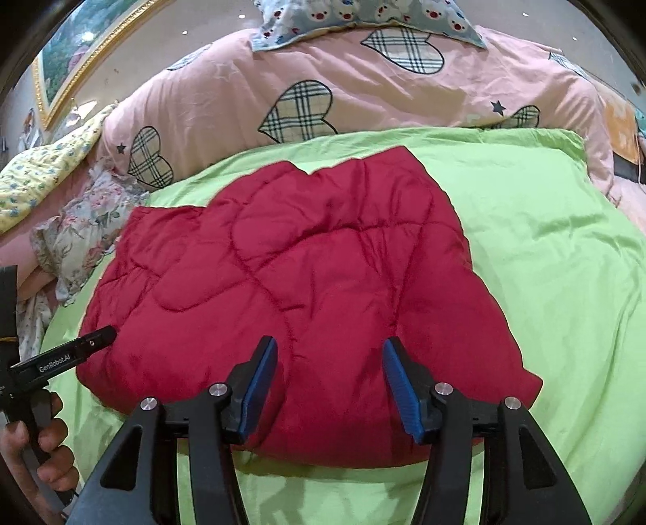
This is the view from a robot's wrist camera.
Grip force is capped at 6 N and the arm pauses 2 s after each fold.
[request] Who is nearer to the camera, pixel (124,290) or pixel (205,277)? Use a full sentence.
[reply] Measured from the camera, the closer of pixel (124,290) and pixel (205,277) is pixel (205,277).
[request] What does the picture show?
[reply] A black gripper with blue pads is in front of a puffy red quilted item on a green bed sheet, with pink bedding and pillows behind it.
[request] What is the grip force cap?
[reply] The grip force is capped at 6 N.
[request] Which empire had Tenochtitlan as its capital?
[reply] The Aztec Empire
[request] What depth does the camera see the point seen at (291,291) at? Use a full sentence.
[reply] The scene depth at the point seen at (291,291) is 6.2 inches.
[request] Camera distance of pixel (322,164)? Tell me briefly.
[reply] The image puts pixel (322,164) at a depth of 18.4 inches.
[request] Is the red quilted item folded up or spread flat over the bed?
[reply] It is folded up into a puffy bundle.
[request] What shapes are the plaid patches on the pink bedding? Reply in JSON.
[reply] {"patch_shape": "heart"}
